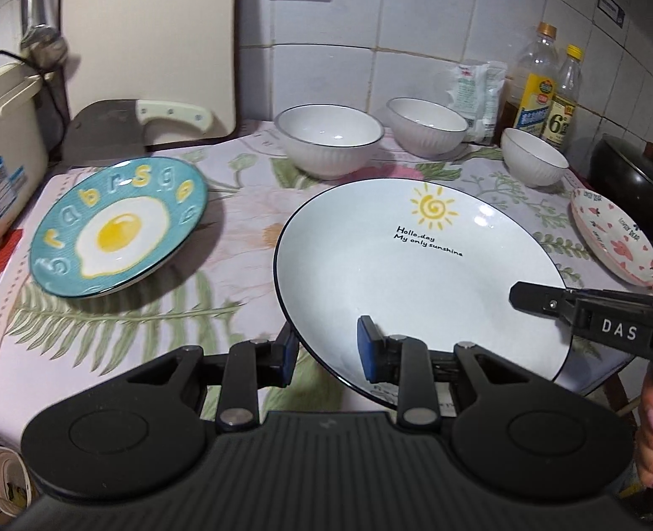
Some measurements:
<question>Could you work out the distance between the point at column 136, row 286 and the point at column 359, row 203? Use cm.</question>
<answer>19.6 cm.</answer>
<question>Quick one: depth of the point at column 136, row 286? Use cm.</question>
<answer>22.9 cm.</answer>
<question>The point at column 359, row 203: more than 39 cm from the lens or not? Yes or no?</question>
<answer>No.</answer>
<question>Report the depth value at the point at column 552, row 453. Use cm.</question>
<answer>4.1 cm.</answer>
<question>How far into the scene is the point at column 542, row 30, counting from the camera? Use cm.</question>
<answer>31.3 cm.</answer>
